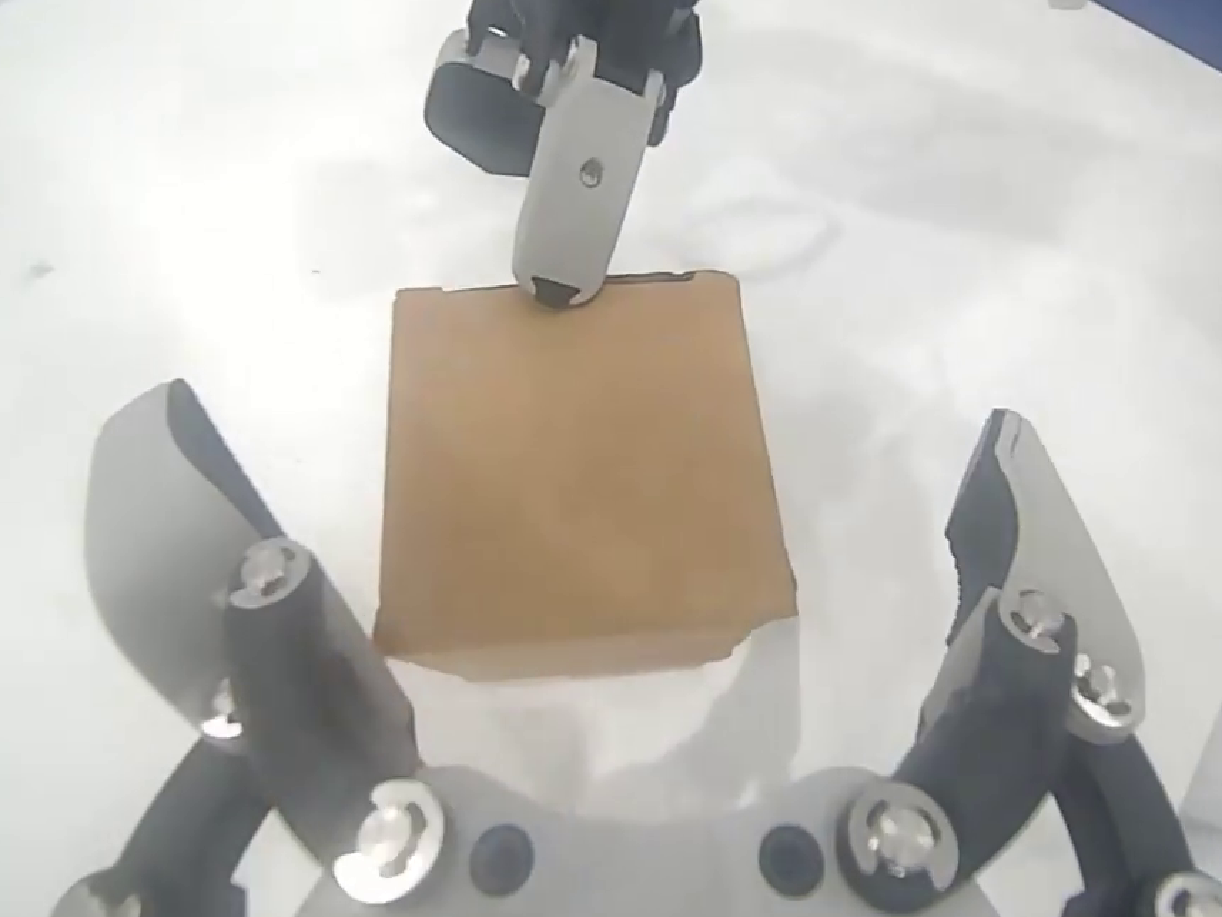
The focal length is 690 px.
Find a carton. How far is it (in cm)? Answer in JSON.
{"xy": [575, 461], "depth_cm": 14.2}
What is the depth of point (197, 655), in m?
0.072
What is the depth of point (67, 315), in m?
0.241
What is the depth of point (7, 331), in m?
0.237
